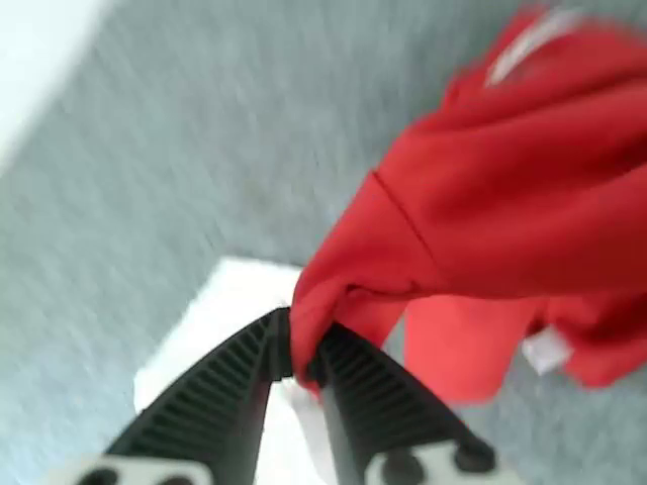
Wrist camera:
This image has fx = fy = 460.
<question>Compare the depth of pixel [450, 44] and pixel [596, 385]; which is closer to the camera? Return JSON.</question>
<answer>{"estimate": "pixel [596, 385]"}</answer>
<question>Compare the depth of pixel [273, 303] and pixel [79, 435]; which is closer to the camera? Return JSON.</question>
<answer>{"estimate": "pixel [273, 303]"}</answer>
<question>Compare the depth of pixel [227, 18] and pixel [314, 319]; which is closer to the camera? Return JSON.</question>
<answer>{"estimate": "pixel [314, 319]"}</answer>
